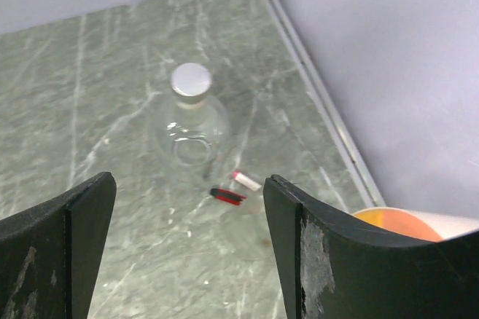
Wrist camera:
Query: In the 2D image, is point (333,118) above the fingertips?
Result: Yes.
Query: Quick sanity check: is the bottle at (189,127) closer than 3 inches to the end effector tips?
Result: No.
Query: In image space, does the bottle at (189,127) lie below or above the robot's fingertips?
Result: Above.
